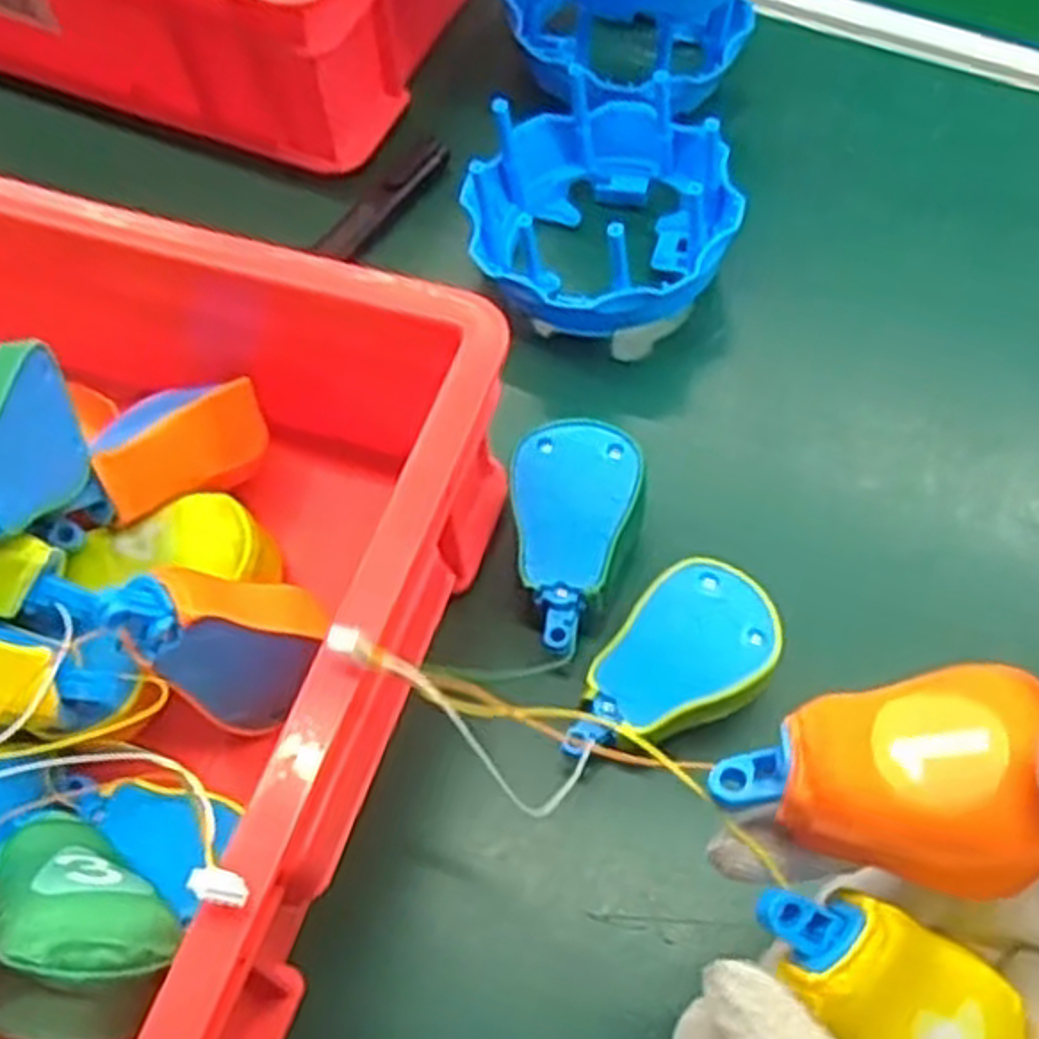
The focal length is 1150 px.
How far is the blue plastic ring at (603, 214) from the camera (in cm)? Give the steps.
Opposite edges: (459, 201), (746, 201)
True size ≈ 11.3 cm
Size in the image = 746 − 459 = 287 px
Depth = focal length × true size ÷ size in the image = 1150 × 11.3 ÷ 287 = 45.3 cm
